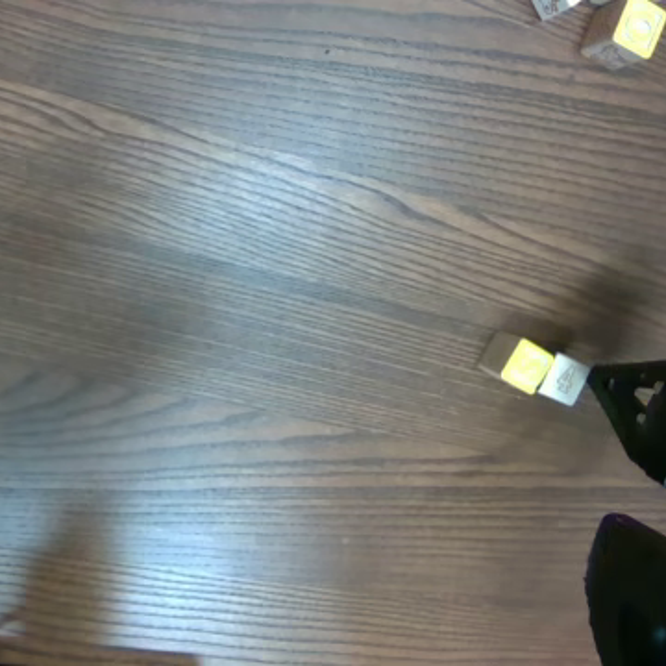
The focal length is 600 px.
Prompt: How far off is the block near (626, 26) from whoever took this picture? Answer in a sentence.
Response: The distance from the camera to the block near (626, 26) is 364 millimeters.

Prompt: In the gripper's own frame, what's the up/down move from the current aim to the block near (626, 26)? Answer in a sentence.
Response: For the arm to point straight at the block near (626, 26), its up/down shift in the gripper's own frame is 81 millimeters up.

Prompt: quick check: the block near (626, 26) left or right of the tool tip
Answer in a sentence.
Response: Aligning the TCP with the block near (626, 26) requires a shift to the right.

